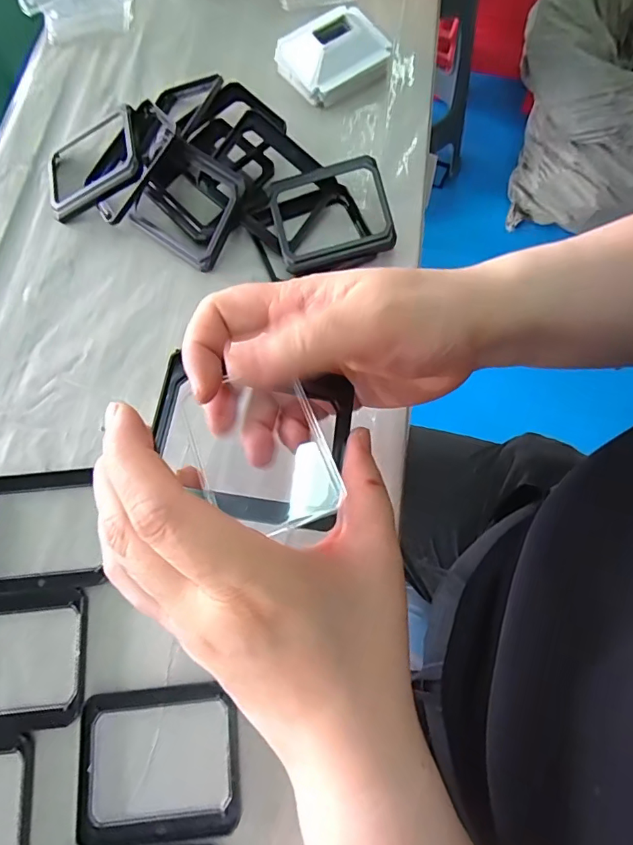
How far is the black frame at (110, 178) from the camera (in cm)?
35.7
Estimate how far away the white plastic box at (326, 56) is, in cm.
38.8
